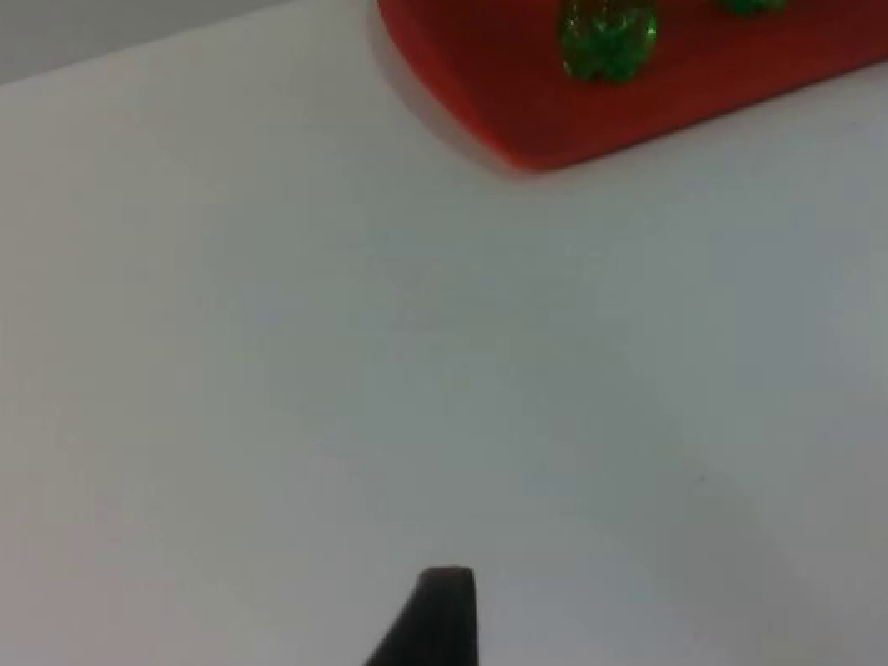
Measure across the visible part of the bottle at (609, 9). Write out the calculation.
Actual span ≈ 5.8 cm
Edge pixels: (560, 9), (655, 9)
Apparent span = 655 − 560 = 95 px
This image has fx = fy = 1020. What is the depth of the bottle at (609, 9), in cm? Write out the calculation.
Depth = focal length × actual span ÷ apparent span = 1020 × 5.8 ÷ 95 = 62.3 cm
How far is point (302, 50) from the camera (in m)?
0.697
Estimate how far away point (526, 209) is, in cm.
58.5
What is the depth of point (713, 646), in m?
0.414
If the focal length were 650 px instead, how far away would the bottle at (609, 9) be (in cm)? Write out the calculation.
Depth = focal length × actual span ÷ apparent span = 650 × 5.8 ÷ 95 = 39.7 cm
